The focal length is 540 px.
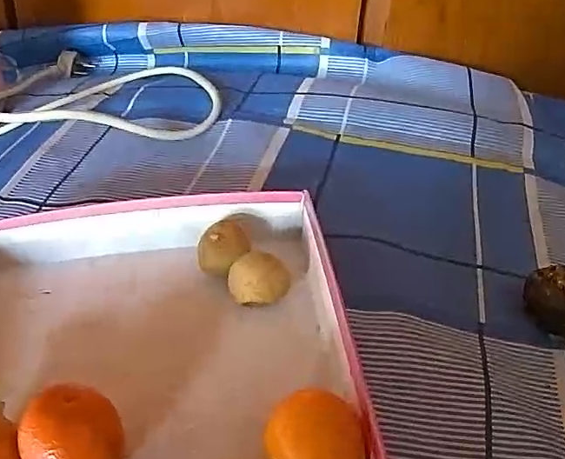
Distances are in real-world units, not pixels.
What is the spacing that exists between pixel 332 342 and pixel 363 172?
159 millimetres

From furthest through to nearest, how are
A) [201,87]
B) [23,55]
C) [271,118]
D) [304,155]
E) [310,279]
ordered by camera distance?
[23,55]
[201,87]
[271,118]
[304,155]
[310,279]

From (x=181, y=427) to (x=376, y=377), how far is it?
0.084 metres

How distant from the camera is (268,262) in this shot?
0.780 feet

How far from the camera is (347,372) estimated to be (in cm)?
18.8

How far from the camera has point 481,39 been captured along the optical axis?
453 mm

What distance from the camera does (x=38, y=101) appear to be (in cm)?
44.5

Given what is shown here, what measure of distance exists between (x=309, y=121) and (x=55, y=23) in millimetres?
325

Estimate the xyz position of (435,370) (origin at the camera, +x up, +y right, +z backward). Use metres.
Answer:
(-0.060, 0.065, -0.216)

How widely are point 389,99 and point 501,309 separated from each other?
210 millimetres

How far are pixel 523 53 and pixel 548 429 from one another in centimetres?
37.8

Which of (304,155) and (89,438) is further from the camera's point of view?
(304,155)

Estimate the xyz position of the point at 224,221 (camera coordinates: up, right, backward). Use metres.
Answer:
(0.005, -0.028, -0.258)

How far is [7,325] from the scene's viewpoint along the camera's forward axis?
0.233 m

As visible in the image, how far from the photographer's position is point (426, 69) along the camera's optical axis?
449mm

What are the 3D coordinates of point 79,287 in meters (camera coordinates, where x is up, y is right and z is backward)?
(-0.023, -0.101, -0.252)

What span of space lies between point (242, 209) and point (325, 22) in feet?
0.941

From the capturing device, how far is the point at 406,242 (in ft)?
0.945

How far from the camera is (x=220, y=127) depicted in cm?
37.6

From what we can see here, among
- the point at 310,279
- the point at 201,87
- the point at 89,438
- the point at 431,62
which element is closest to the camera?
the point at 89,438

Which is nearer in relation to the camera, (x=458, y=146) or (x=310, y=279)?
(x=310, y=279)

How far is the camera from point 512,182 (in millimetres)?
342

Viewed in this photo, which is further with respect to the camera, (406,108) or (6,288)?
(406,108)
